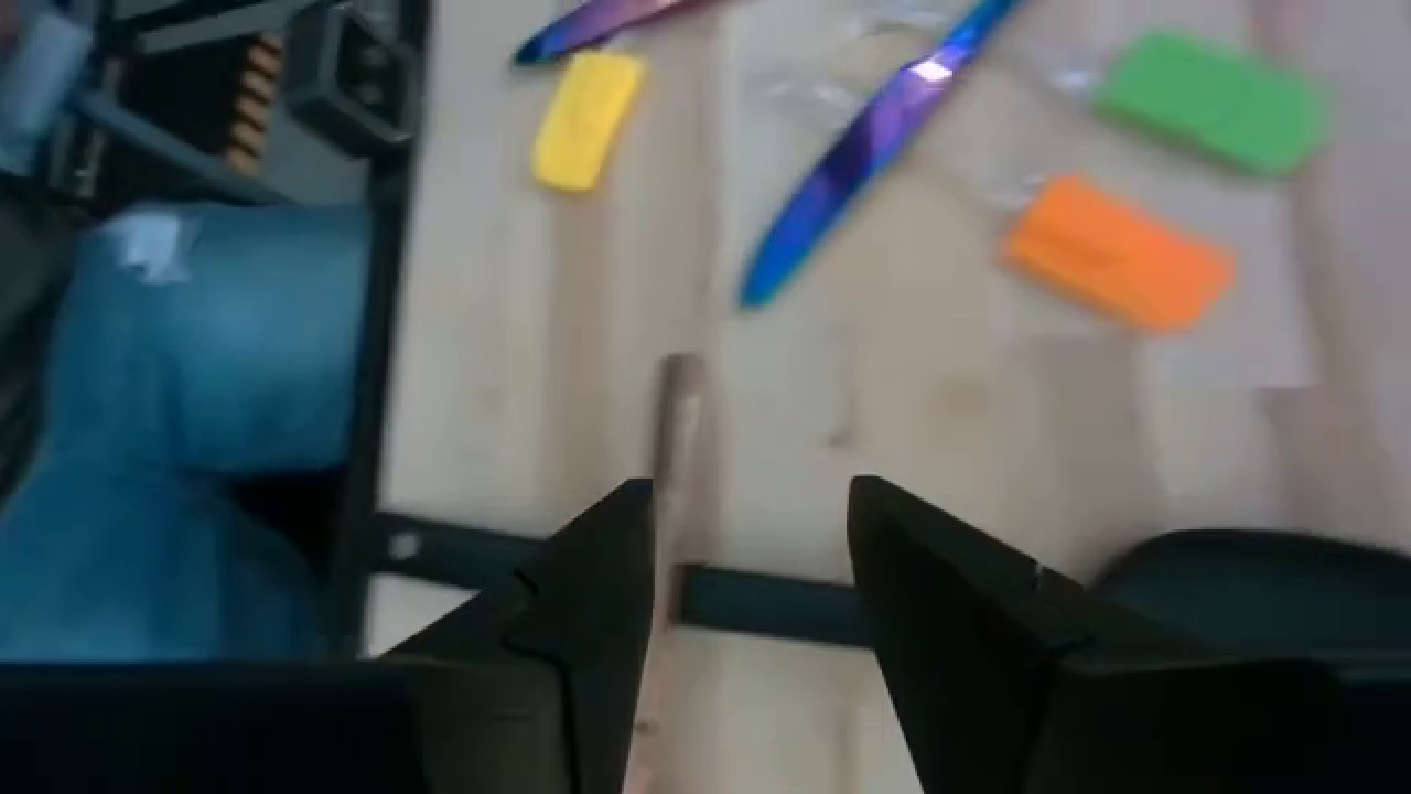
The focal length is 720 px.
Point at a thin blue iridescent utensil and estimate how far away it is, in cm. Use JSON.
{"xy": [905, 102], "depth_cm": 25.4}
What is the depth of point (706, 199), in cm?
27.4
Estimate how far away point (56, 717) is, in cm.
3.5
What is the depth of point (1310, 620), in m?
0.190
